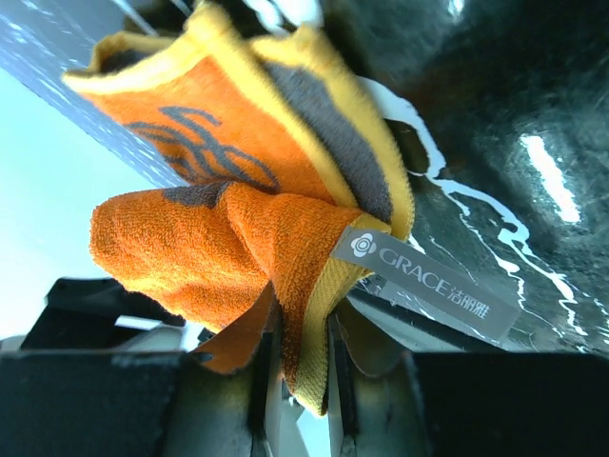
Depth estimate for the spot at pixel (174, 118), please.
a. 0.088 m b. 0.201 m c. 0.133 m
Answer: c
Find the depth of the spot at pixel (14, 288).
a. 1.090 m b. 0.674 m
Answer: b
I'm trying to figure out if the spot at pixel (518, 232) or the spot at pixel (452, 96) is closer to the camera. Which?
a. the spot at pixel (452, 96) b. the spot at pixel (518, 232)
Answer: a
